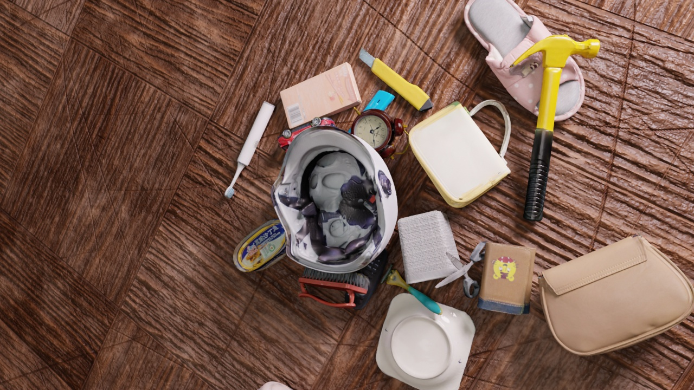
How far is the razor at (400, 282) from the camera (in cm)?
90.4
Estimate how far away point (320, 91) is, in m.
0.986
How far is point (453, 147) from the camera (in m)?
0.848
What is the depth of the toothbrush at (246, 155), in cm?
105.4
